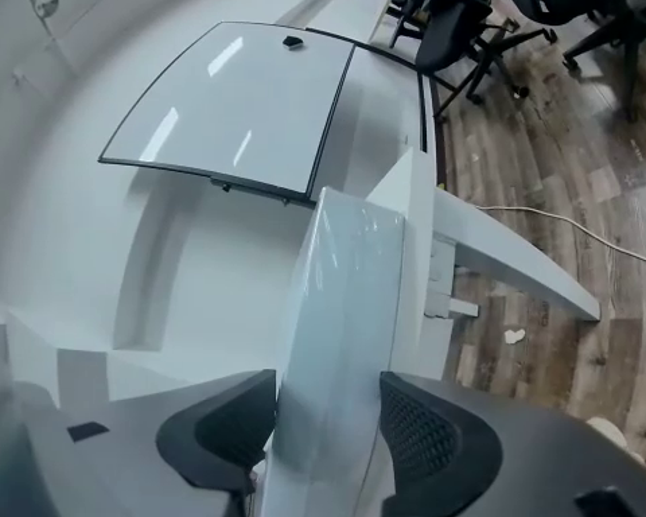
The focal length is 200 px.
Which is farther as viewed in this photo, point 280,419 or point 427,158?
point 427,158

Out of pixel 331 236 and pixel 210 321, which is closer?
pixel 331 236

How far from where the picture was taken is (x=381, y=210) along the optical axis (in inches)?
4.72

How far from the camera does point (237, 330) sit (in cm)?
81.4

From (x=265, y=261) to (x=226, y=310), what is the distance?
273 millimetres

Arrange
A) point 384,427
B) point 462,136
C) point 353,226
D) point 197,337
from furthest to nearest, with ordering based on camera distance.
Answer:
point 462,136 → point 197,337 → point 353,226 → point 384,427

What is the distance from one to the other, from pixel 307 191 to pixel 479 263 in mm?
566

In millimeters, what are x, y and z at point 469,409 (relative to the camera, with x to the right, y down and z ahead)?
(45, 46, 45)

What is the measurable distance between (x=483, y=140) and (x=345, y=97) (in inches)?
34.92

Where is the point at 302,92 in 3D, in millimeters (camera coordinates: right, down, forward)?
(-93, -716, 750)

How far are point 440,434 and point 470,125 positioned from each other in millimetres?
1554

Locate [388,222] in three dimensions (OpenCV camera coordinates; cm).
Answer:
(4.0, -2.2, 12.1)

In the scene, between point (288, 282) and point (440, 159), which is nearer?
point (288, 282)

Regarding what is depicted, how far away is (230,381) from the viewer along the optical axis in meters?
0.074

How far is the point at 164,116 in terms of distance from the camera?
0.621 metres

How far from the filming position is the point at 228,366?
77.4 cm

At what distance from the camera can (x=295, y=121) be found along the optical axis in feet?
2.329

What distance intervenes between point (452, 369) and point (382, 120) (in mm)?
1530

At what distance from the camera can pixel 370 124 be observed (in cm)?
115.3

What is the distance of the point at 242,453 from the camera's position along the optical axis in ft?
0.189

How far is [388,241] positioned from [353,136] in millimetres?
1223

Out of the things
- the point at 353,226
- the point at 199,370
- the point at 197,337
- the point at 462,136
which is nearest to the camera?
the point at 353,226

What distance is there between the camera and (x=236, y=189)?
2.075ft
